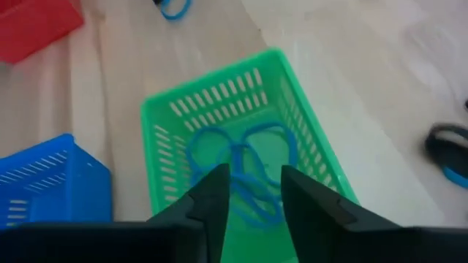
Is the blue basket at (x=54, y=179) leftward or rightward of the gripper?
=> I'd say left.
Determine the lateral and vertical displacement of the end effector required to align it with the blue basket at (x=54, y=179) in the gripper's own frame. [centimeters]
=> Go 18 cm to the left and 6 cm down.
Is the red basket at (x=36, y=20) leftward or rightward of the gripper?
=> I'd say left.
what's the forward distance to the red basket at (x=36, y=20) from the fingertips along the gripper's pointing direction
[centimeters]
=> Looks like 24 cm.
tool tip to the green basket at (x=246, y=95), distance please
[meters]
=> The green basket at (x=246, y=95) is 0.10 m away.
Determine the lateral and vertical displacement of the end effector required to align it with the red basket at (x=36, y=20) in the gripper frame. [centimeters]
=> Aligning the claw with the red basket at (x=36, y=20) in the tool frame takes 27 cm to the left and 8 cm up.
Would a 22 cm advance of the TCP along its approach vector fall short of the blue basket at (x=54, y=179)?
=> no
